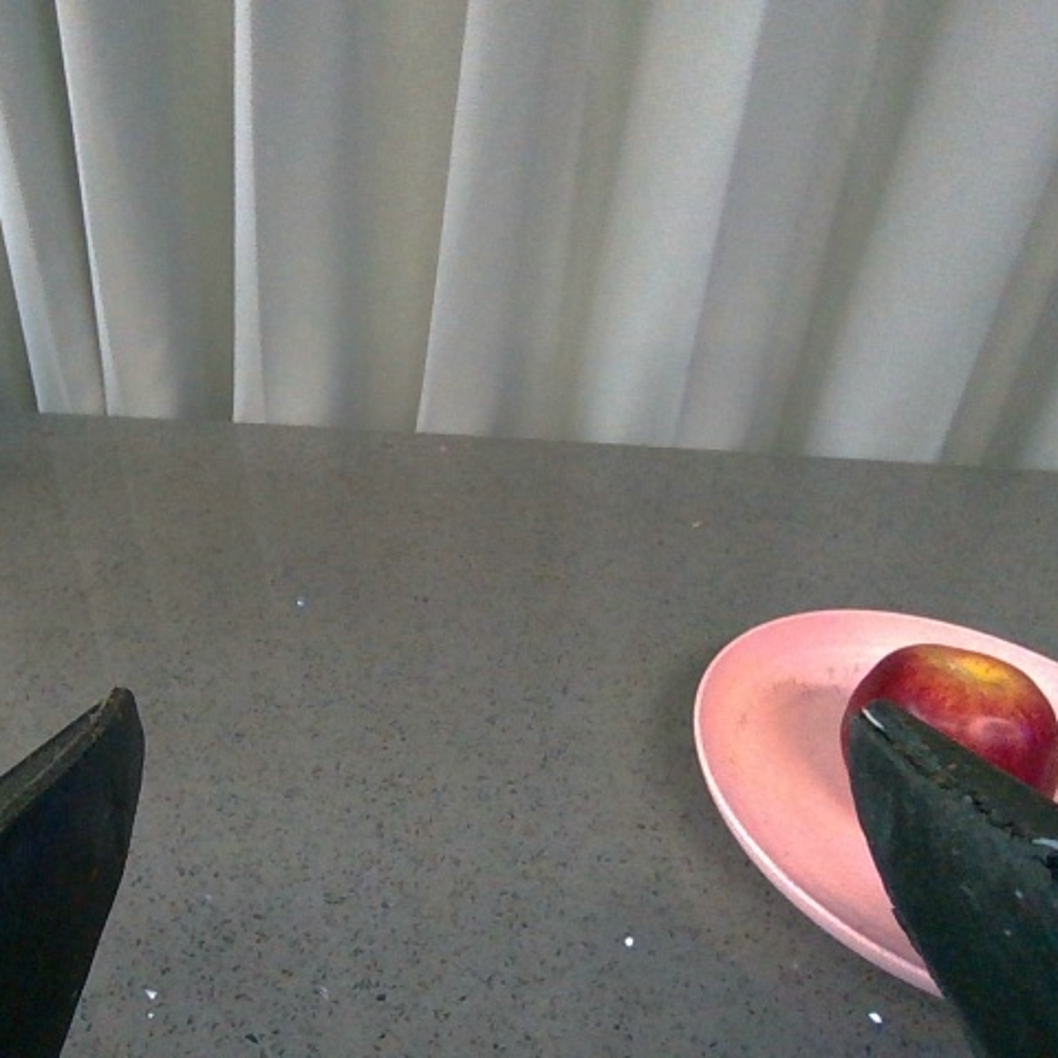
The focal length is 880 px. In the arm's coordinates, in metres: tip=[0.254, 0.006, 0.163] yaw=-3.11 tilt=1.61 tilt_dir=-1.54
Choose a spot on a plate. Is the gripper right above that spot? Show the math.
Plate: pixel (761, 761)
Going straight down, the gripper lands: below the image
Gap right in the image ≈ 0.168 m
Gap up in the image ≈ 0.239 m
Image right, in the arm's axes = (cos(yaw), sin(yaw)) = (cos(-3.11), sin(-3.11)) = (-1.000, -0.032)
Image up, in the arm's axes = (-sin(yaw), cos(yaw)) = (0.032, -1.000)
Move = gap right * image right + gap up * image up = 0.168 * (-1.000, -0.032) + 0.239 * (0.032, -1.000) = (-0.160, -0.244) m
Target = tip + move = (0.254, 0.006) + (-0.160, -0.244) = (0.094, -0.238) m
Length of the move = sqrt((-0.160)^2 + (-0.244)^2) = 0.292 m
Lined up (within 0.02 m)? 0.292 >= 0.02, so no
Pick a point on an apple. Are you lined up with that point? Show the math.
Apple: pixel (959, 702)
Going straight down, the gripper lands: below the image
Gap right in the image ≈ 0.218 m
Gap up in the image ≈ 0.198 m
Image right, in the arm's axes = (cos(yaw), sin(yaw)) = (cos(-3.11), sin(-3.11)) = (-1.000, -0.032)
Image up, in the arm's axes = (-sin(yaw), cos(yaw)) = (0.032, -1.000)
Move = gap right * image right + gap up * image up = 0.218 * (-1.000, -0.032) + 0.198 * (0.032, -1.000) = (-0.212, -0.205) m
Target = tip + move = (0.254, 0.006) + (-0.212, -0.205) = (0.042, -0.199) m
Length of the move = sqrt((-0.212)^2 + (-0.205)^2) = 0.295 m
Lined up (within 0.02 m)? 0.295 >= 0.02, so no
